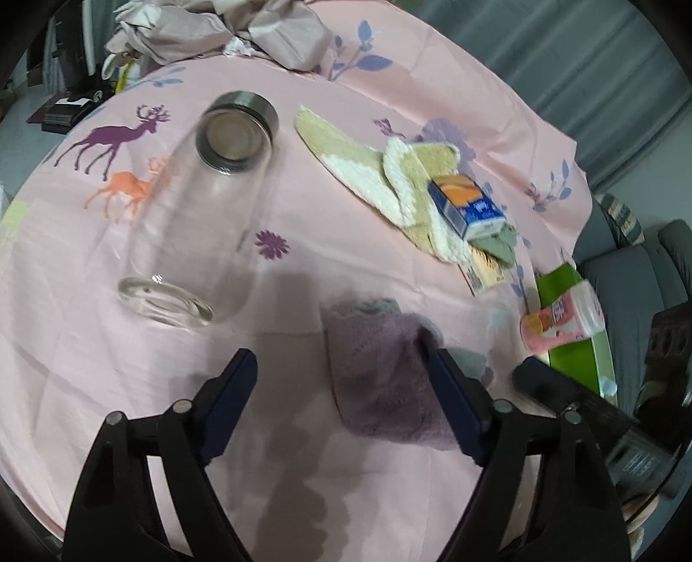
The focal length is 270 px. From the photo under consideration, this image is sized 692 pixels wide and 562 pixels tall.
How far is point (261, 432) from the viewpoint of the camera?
12.4 cm

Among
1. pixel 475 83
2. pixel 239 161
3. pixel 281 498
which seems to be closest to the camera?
pixel 281 498

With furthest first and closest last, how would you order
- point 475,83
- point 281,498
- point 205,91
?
point 475,83 > point 205,91 > point 281,498

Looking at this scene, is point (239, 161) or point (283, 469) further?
point (239, 161)

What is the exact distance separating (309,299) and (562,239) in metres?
0.828

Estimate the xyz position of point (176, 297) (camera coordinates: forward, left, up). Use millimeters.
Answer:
(101, 76, -6)

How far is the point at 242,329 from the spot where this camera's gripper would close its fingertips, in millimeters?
63

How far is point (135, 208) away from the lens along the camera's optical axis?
0.139 metres

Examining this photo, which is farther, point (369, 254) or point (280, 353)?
point (369, 254)

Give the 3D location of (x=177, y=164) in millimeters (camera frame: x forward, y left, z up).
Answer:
(168, 138, 97)

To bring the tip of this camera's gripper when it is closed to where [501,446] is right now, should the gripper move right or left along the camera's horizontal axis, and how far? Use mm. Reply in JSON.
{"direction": "right", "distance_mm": 42}

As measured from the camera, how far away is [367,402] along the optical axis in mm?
143

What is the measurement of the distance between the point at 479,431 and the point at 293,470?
108mm

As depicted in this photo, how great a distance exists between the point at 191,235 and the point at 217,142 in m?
0.080

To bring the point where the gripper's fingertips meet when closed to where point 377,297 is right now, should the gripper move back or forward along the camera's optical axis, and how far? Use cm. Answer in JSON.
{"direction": "forward", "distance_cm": 7.1}

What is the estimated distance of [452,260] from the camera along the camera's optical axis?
0.782 feet

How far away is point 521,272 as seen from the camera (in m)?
0.343

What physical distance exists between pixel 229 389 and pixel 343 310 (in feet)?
0.361

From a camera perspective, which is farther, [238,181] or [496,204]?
[496,204]

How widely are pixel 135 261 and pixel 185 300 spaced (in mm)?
68

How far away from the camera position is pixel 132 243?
0.130 metres

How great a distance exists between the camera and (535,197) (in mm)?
538

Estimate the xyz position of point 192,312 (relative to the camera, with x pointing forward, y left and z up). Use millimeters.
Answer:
(115, 76, -15)

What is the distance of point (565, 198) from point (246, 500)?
854 mm

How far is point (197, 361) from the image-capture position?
12.5cm

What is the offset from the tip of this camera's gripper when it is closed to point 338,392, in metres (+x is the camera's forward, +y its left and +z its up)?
(0.016, 0.004, -0.029)

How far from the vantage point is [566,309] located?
0.724 ft
